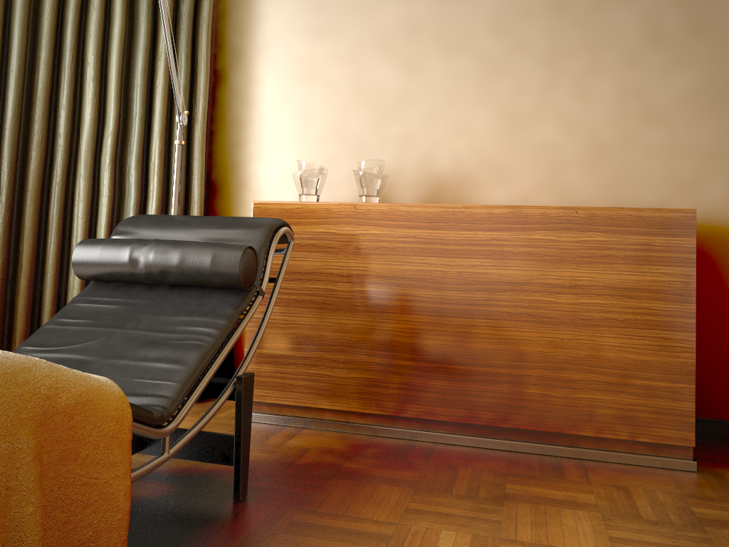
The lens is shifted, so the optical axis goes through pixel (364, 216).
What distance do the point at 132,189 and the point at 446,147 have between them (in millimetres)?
1413

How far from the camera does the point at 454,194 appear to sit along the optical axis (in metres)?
2.84

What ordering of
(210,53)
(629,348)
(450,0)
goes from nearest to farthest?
1. (629,348)
2. (450,0)
3. (210,53)

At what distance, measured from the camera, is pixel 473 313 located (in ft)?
7.70

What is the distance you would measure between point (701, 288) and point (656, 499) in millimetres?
1024

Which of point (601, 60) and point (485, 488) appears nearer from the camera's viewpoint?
point (485, 488)

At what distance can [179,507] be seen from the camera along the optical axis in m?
1.66

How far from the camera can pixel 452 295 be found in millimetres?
2372

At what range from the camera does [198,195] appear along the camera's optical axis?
2892 millimetres

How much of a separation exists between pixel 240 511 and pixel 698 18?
2.56 m

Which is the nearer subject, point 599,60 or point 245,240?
point 245,240

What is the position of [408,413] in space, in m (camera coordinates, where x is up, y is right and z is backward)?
(-0.74, 0.17, -2.38)

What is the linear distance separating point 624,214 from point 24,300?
2374mm

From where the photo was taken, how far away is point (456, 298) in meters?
2.37

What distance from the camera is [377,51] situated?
2.98 meters

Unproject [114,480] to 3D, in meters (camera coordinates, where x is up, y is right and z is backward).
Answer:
(-0.48, -0.46, -1.15)

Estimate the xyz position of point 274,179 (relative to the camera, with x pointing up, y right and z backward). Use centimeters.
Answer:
(18, -44, -306)

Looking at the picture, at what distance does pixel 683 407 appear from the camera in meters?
2.15

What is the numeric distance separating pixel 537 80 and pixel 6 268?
2.37 m

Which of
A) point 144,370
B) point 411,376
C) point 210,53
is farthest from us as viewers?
point 210,53

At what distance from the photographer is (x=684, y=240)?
7.19 ft

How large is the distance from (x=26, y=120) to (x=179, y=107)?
2.48ft

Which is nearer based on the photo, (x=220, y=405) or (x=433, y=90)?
(x=220, y=405)
